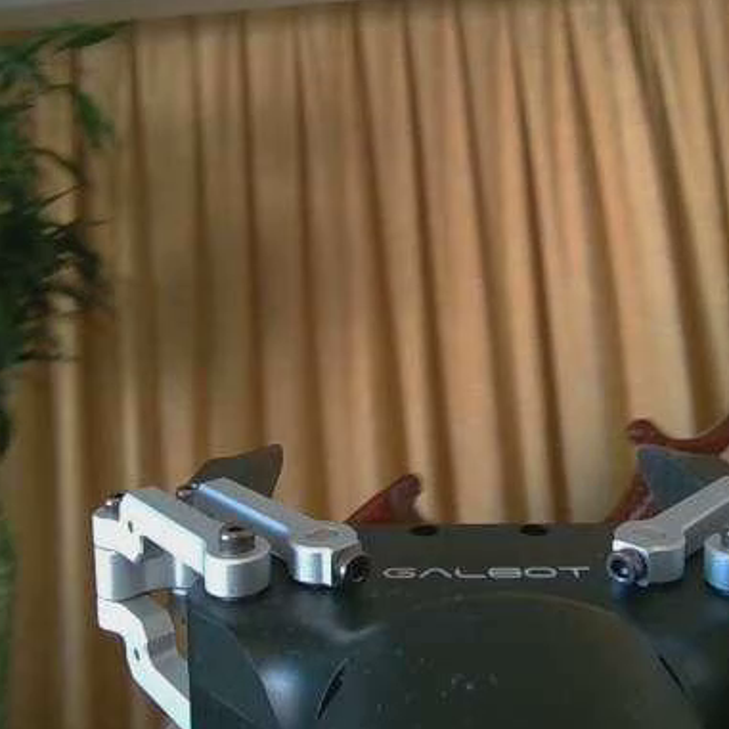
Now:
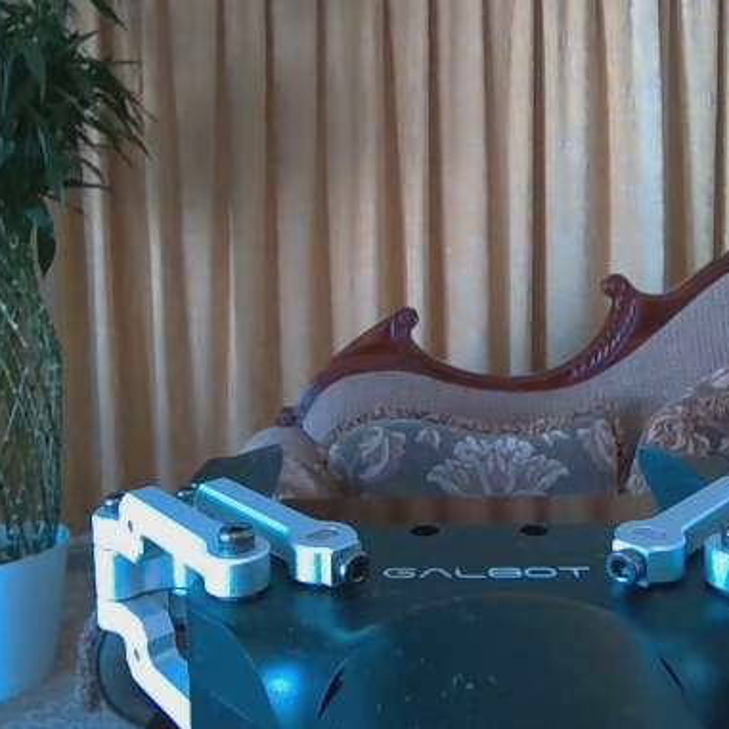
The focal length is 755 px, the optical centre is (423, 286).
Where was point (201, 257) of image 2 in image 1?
[182, 427]
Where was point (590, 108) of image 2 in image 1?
[591, 240]
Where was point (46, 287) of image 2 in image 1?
[4, 474]
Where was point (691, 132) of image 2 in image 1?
[700, 259]
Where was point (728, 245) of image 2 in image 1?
out of view
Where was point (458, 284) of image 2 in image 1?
[465, 439]
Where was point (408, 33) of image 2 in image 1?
[394, 177]
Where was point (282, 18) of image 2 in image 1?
[263, 171]
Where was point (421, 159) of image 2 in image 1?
[416, 306]
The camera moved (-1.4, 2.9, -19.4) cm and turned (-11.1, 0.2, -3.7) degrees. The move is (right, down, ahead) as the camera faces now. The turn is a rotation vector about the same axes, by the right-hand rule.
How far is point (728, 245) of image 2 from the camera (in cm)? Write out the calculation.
Match in image 1: out of view, so can't triangulate
Depth: about 252.6 cm
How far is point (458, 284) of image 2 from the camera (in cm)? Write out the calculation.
Match in image 1: (465, 439)
Lens distortion: small
With the camera's turn undone = (465, 439) rotated by (11.1, -0.2, 3.7) degrees = (456, 293)
Disparity in y = 293 - 284 = 9 px, too small to triangulate
Depth: about 251.3 cm
